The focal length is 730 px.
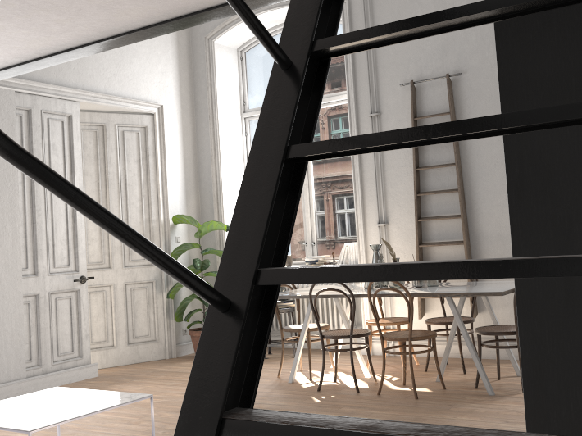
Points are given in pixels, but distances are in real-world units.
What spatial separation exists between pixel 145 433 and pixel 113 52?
178 inches

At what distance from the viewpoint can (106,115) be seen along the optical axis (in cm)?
809

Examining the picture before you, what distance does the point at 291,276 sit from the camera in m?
1.16

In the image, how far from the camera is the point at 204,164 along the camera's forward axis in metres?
8.92

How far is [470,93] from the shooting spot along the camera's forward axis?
707 cm

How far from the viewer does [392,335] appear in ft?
18.8

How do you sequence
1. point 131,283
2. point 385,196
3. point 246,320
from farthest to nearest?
point 131,283
point 385,196
point 246,320

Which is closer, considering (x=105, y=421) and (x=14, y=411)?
(x=14, y=411)

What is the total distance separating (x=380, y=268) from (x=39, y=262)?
643 cm

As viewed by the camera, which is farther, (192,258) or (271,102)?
(192,258)

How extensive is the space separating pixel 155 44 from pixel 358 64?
2465 mm

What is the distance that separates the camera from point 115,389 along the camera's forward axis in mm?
6645

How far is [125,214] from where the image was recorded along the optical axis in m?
8.17

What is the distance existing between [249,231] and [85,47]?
338cm

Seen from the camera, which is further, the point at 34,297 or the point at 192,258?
the point at 192,258

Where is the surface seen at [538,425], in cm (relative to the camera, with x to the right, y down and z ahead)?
(56, 47, 166)

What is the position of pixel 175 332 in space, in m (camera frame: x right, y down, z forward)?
(-1.33, 1.31, 8.37)

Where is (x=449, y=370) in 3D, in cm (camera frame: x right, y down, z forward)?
(141, 136, 651)

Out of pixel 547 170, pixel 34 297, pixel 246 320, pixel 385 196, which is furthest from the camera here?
pixel 385 196

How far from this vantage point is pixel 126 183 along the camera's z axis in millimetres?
8183

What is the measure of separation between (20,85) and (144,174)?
1.84 m

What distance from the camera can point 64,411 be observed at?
3.98 m

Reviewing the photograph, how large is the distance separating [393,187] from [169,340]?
122 inches
